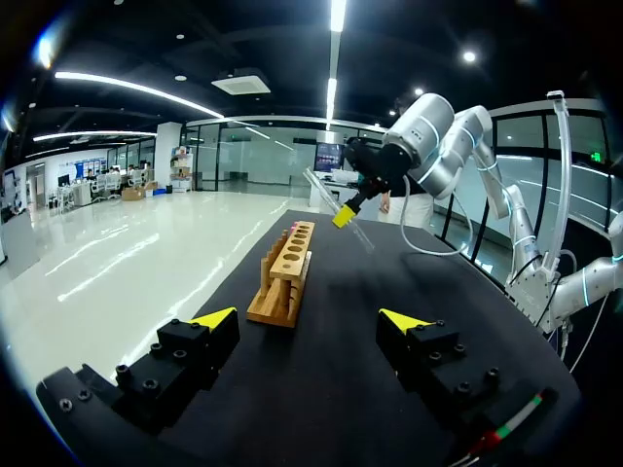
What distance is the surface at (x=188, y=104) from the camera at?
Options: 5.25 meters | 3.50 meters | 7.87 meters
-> 3.50 meters
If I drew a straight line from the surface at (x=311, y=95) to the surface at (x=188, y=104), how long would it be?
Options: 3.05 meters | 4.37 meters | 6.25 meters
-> 3.05 meters
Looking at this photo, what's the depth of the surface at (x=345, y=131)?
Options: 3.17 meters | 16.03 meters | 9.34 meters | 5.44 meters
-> 5.44 meters
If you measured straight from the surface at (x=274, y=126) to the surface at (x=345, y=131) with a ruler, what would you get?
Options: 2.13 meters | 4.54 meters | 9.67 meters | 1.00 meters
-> 2.13 meters
